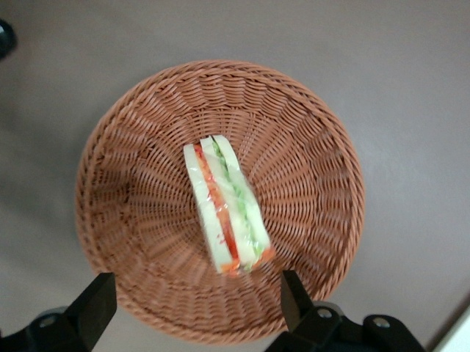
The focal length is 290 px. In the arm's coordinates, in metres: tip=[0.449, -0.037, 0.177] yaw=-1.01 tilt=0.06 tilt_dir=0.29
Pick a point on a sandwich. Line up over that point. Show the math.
Sandwich: pixel (224, 207)
Spot straight below the gripper: (219, 240)
Gap right in the picture ~ 0.003 m
Gap up in the picture ~ 0.022 m
Picture right, in the arm's axes = (cos(yaw), sin(yaw)) = (cos(-1.01), sin(-1.01)) = (0.532, -0.847)
Picture up, in the arm's axes = (-sin(yaw), cos(yaw)) = (0.847, 0.532)
Move = gap right * picture right + gap up * picture up = 0.003 * (0.532, -0.847) + 0.022 * (0.847, 0.532) = (0.020, 0.009) m
Goal = tip + move = (0.449, -0.037) + (0.020, 0.009) = (0.469, -0.028) m
Distance to move = sqrt(0.020**2 + 0.009**2) = 0.022 m
Already lined up (within 0.02 m)? 0.022 >= 0.02, so no
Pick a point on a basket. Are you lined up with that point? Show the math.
Basket: pixel (147, 147)
Spot straight below the gripper: (219, 240)
Gap right in the picture ~ -0.083 m
Gap up in the picture ~ 0.073 m
Picture right, in the arm's axes = (cos(yaw), sin(yaw)) = (cos(-1.01), sin(-1.01)) = (0.532, -0.847)
Picture up, in the arm's axes = (-sin(yaw), cos(yaw)) = (0.847, 0.532)
Move = gap right * picture right + gap up * picture up = -0.083 * (0.532, -0.847) + 0.073 * (0.847, 0.532) = (0.018, 0.109) m
Goal = tip + move = (0.449, -0.037) + (0.018, 0.109) = (0.467, 0.072) m
Distance to move = sqrt(0.018**2 + 0.109**2) = 0.110 m
Lined up (within 0.02 m)? 0.110 >= 0.02, so no
